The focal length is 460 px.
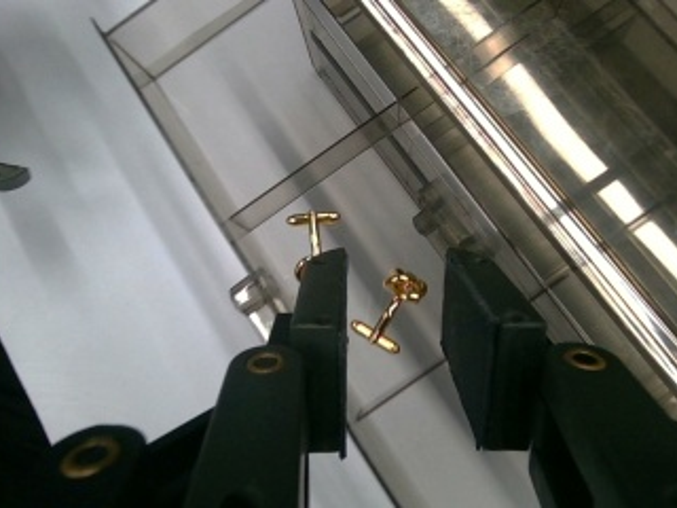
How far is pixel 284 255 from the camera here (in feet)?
0.76

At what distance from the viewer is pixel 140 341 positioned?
0.760 feet

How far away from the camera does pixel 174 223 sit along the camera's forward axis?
0.789ft

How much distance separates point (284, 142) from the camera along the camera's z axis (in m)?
0.24

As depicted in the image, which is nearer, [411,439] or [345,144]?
[345,144]

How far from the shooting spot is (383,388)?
212 mm

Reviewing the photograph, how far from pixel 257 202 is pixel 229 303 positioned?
0.10 meters

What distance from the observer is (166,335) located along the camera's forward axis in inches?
9.07

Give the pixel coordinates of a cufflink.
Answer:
(390,307)

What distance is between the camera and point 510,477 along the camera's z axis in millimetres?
199

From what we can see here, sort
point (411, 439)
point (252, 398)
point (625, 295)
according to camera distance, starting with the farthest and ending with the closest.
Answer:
point (411, 439) → point (625, 295) → point (252, 398)

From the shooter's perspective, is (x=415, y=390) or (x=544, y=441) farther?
(x=415, y=390)

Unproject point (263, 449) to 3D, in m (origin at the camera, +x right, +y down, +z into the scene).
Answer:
(-0.008, 0.022, 0.052)

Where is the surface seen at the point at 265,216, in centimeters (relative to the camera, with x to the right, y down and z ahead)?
(-2.4, -1.2, 15.5)

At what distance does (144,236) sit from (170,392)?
80mm

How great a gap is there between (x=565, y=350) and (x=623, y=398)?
12 millimetres

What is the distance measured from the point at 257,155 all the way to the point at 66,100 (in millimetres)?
117

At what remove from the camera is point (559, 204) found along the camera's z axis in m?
0.11
